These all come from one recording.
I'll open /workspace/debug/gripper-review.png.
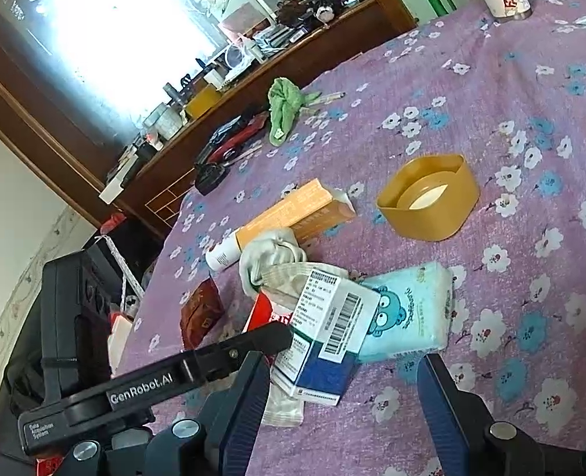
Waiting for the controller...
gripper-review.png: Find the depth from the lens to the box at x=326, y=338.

Roughly 0.194 m.

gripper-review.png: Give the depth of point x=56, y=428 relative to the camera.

0.132 m or so.

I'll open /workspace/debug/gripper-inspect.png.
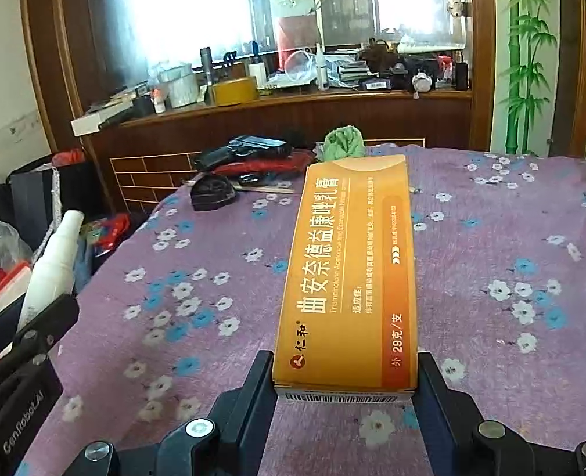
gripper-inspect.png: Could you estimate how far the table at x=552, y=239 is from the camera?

0.336 m from the camera.

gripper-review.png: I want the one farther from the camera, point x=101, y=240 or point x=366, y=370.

point x=101, y=240

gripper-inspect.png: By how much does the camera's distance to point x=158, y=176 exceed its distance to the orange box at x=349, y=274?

By about 0.884 m.

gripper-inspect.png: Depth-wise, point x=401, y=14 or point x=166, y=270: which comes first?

Point x=166, y=270 sits closer.

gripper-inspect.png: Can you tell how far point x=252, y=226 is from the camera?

It's 0.452 m away.

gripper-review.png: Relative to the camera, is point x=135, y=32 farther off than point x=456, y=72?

Yes.

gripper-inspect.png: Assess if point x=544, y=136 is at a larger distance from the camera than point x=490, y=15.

Yes.

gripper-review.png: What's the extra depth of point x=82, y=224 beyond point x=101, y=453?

Around 1.600 m deeper.

